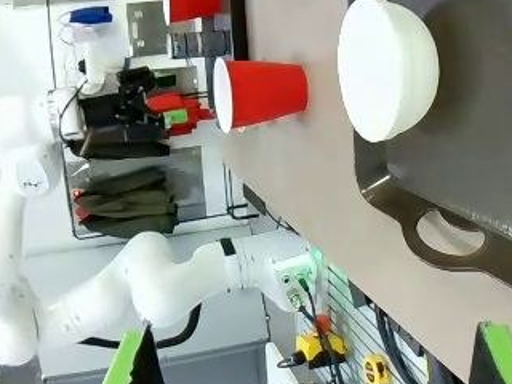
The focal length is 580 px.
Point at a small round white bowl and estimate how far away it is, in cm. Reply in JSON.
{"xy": [386, 47], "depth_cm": 40.6}
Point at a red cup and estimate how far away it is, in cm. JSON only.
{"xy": [255, 92], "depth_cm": 70.9}
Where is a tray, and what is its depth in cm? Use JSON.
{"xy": [493, 162], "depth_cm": 39.2}
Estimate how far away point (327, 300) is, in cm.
118.3
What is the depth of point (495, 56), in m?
0.375
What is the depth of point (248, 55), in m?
1.002
